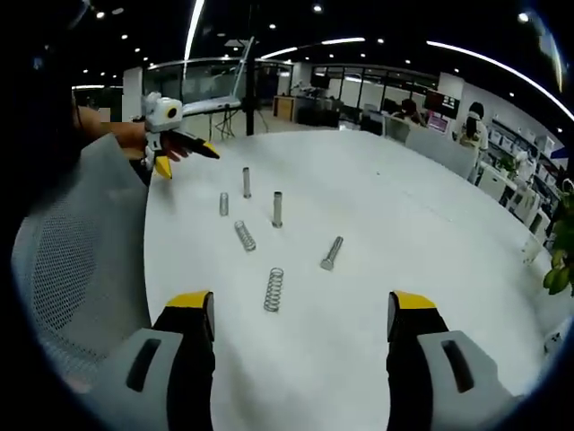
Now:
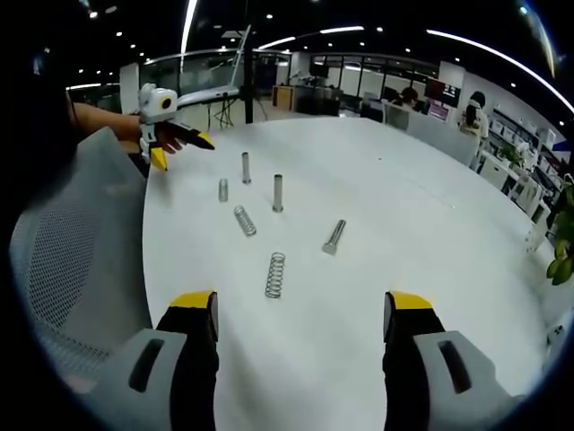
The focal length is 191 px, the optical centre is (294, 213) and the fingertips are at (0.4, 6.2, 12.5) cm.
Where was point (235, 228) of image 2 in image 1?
[235, 242]
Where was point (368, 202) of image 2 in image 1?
[365, 217]
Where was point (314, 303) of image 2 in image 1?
[311, 316]
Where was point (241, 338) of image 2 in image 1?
[240, 348]
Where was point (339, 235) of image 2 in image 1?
[337, 251]
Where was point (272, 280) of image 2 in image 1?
[270, 294]
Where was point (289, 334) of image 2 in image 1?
[286, 346]
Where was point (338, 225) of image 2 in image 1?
[336, 242]
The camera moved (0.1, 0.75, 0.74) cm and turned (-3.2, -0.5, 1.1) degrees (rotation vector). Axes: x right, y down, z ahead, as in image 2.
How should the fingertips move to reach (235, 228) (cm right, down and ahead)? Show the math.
Match in image 1: (235, 242)
Lens distortion: small
Without the rotation = (235, 242) rotated by (3.2, 0.5, -1.1) degrees = (238, 232)
Shift in y = 232 − 228 = 4 px, too small to triangulate
Estimated depth ≈ 25.8 cm
Right of the camera ≈ -8.2 cm
Down from the camera ≈ 2.1 cm
Offset = (right, down, depth) − fingertips = (-8.2, 2.1, 25.8) − (0.4, 6.2, 12.5) = (-8.6, -4.1, 13.3) cm
Between the fingers? no
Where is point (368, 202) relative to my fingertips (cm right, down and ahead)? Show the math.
Match in image 1: (365, 217)
Lens distortion: small
Without the rotation = (365, 217) rotated by (3.2, 0.5, -1.1) degrees = (367, 205)
Shift in y = 205 − 202 = 3 px, too small to triangulate
Estimated depth ≈ 33.0 cm
Right of the camera ≈ 13.5 cm
Down from the camera ≈ -2.0 cm
Offset = (right, down, depth) − fingertips = (13.5, -2.0, 33.0) − (0.4, 6.2, 12.5) = (13.1, -8.2, 20.5) cm
Between the fingers? no
